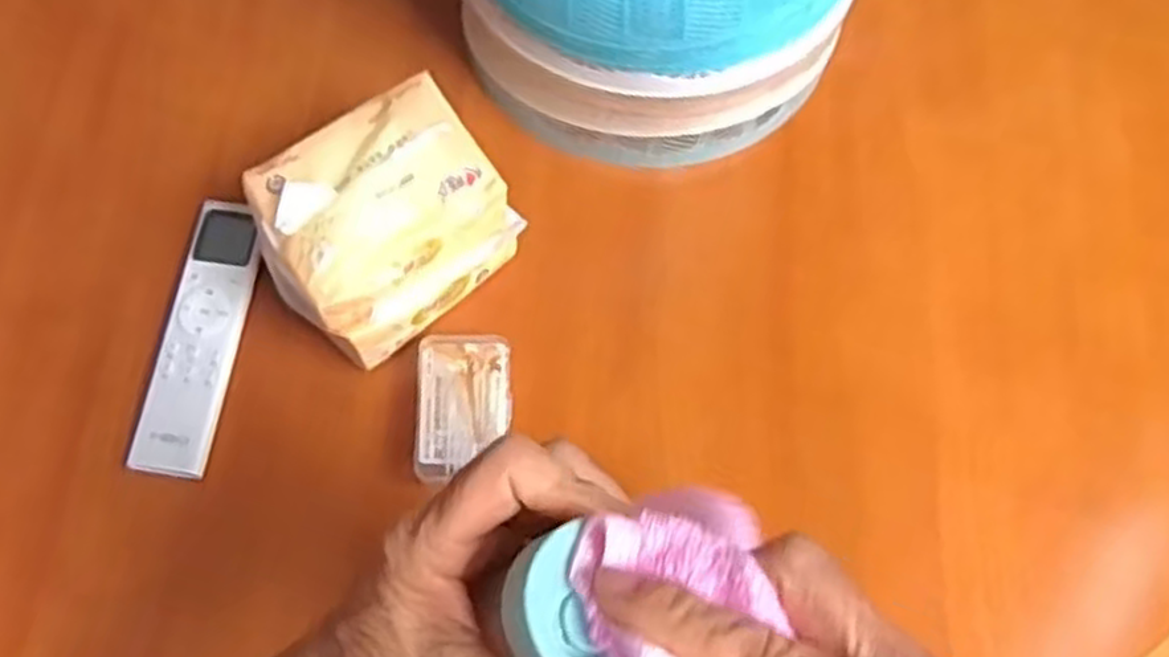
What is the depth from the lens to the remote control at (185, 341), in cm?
59.1
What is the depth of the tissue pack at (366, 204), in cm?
56.7
